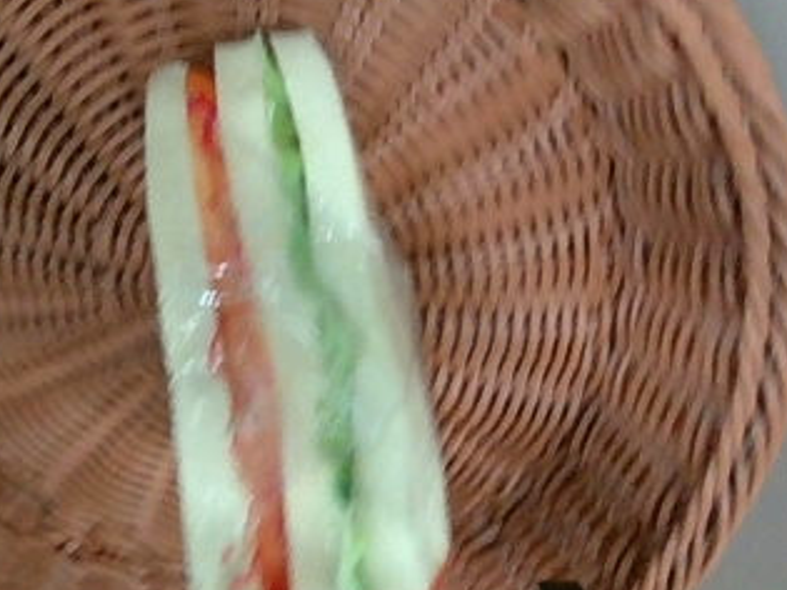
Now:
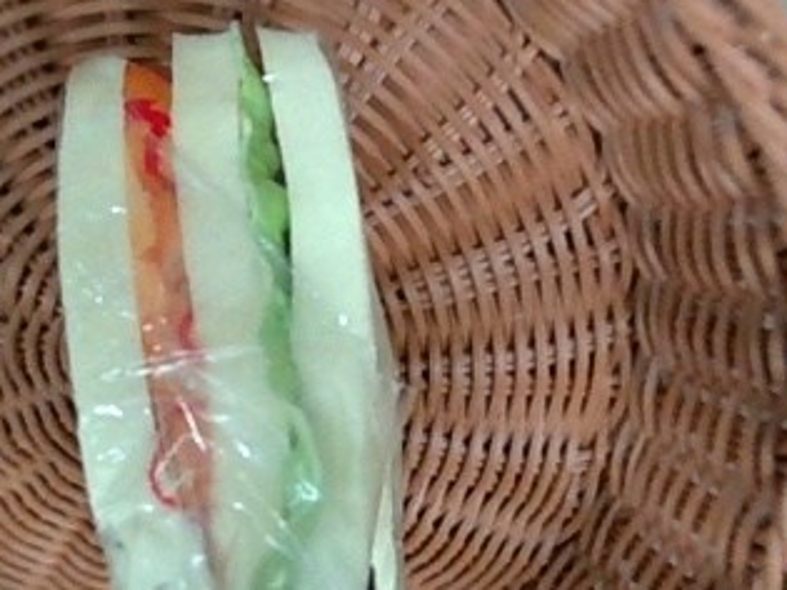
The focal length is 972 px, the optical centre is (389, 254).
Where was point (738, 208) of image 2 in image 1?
[675, 87]
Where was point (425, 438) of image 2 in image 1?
[458, 321]
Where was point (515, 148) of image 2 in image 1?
[497, 68]
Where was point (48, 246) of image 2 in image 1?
[131, 205]
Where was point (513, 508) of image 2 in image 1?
[541, 372]
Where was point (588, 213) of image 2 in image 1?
[565, 116]
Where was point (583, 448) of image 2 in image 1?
[591, 317]
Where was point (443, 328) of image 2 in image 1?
[458, 225]
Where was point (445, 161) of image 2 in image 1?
[441, 85]
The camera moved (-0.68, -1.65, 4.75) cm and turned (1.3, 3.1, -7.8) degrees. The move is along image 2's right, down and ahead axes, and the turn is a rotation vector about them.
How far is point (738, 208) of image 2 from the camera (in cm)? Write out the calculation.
In image 1: (675, 87)
Lens distortion: small
Without the rotation = (675, 87) rotated by (-1.3, -3.1, 7.8) degrees = (636, 148)
Parallax in x = 636 − 738 = -102 px
Pixels from centre = 636 − 389 = 247 px
Depth = (focal length × move right − pixels from centre × move ahead) ÷ parallax = (972 × (-0.68) − 247 × 4.75) ÷ (-102) = (-660.96 − 1173.25) ÷ (-102) = -1834.21 ÷ (-102) = 18.0 cm
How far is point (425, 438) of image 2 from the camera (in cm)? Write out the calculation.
In image 1: (458, 321)
Lens distortion: small
Without the rotation = (458, 321) rotated by (-1.3, -3.1, 7.8) degrees = (394, 348)
Parallax in y = 348 − 438 = -90 px
Pixels from centre = 348 − 254 = 94 px
Depth = (focal length × move down − pixels from centre × move ahead) ÷ parallax = (972 × (-1.65) − 94 × 4.75) ÷ (-90) = (-1603.8 − 446.5) ÷ (-90) = -2050.3 ÷ (-90) = 22.8 cm
